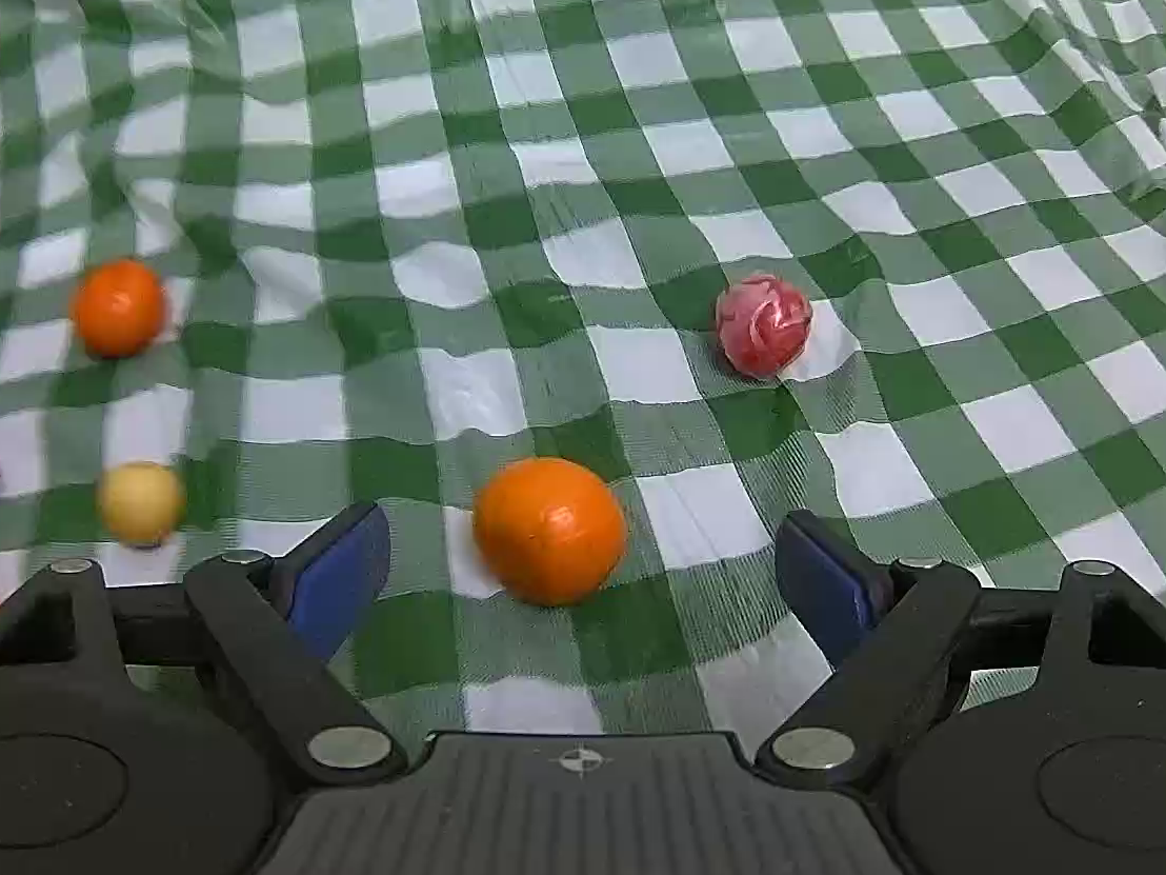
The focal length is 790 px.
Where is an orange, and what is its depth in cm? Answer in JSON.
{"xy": [549, 531], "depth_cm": 17.1}
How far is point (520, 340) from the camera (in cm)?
25.0
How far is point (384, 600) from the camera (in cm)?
18.0
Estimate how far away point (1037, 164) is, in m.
0.32
